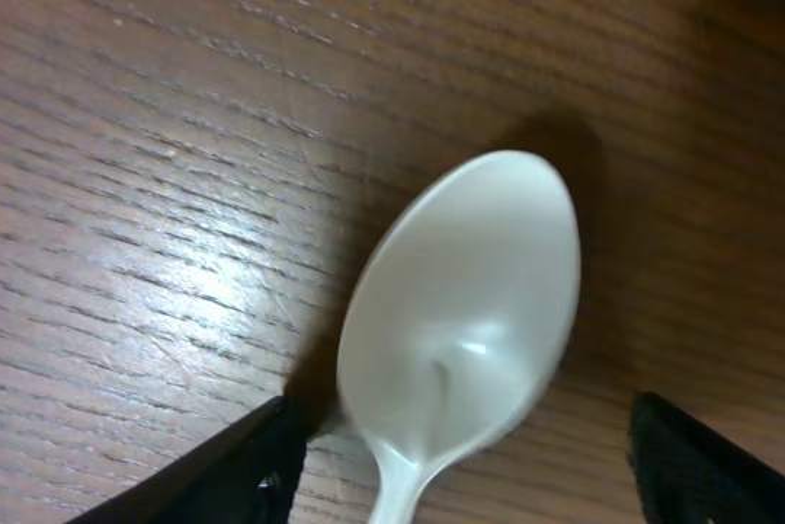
<question>how much do i slide the jaws over and up or down so they're lined up on the white spoon at (460,313)
Measure in centimetres. Reply in plain English.</question>
<answer>The sideways and vertical offset from the gripper's axis to the white spoon at (460,313) is 0.1 cm to the right and 2.7 cm up.</answer>
